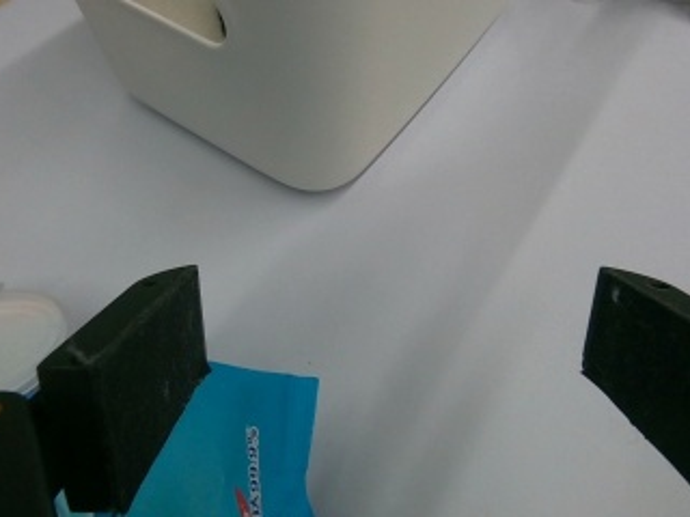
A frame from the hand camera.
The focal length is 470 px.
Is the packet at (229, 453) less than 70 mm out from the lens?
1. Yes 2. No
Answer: 2. No
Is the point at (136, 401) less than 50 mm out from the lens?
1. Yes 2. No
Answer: 2. No
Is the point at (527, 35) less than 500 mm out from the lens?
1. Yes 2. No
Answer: 1. Yes
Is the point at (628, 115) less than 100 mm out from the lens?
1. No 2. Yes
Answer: 1. No
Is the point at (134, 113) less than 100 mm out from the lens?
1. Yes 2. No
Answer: 2. No
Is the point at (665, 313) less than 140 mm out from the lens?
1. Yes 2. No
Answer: 1. Yes
